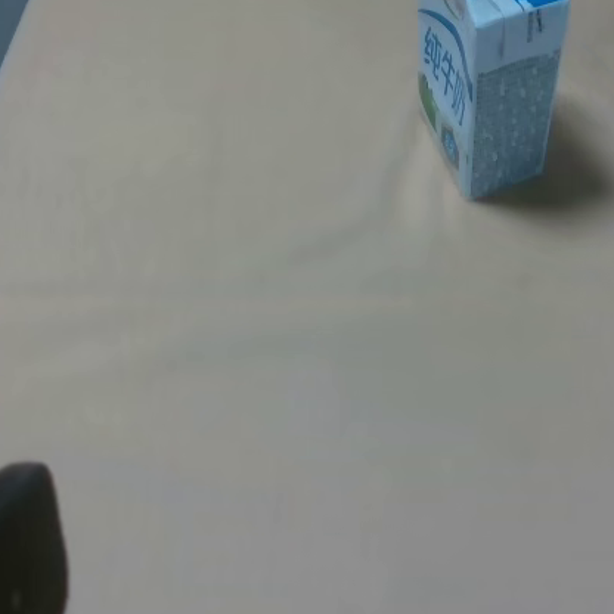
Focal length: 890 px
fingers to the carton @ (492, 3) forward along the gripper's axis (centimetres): 26
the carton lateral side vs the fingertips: right
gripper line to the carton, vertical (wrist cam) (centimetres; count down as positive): -4
